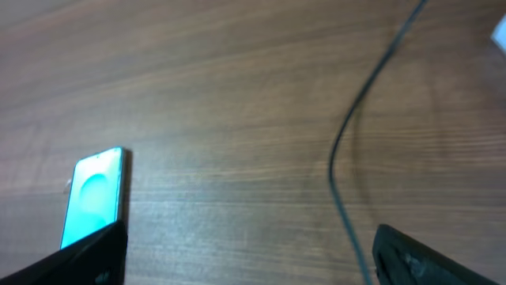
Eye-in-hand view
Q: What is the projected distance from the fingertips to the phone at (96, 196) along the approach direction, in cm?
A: 13.9
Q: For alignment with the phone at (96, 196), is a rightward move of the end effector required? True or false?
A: False.
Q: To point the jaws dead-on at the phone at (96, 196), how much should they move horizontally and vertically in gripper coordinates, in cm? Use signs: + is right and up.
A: (-15.8, -8.7)
